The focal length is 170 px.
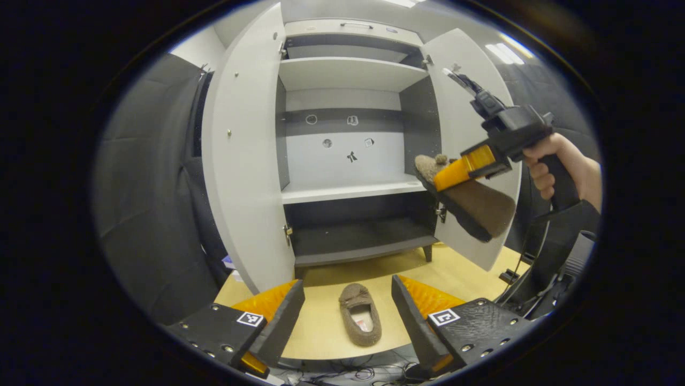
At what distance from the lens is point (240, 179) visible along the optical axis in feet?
0.632

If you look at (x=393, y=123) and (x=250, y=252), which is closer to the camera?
(x=250, y=252)

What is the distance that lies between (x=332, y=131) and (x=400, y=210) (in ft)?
1.569

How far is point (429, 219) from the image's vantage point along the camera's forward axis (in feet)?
1.782

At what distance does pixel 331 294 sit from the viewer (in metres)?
0.435

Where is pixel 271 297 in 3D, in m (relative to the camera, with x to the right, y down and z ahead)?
(-0.055, 0.089, 0.100)

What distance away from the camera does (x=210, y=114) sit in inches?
4.33

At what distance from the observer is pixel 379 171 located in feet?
2.266

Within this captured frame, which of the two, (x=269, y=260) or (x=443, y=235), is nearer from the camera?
(x=269, y=260)

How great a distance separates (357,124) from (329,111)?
0.125 m

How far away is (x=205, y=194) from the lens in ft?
2.423

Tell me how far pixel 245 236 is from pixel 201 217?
2.971 feet

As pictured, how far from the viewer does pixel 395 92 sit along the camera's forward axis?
60.1 cm

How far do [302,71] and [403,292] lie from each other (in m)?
0.674

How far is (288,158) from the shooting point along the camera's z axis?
63.5cm

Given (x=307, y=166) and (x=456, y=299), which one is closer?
(x=456, y=299)

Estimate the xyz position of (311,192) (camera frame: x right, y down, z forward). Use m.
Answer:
(-0.085, -0.008, 0.445)

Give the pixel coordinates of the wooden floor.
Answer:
(321,332)
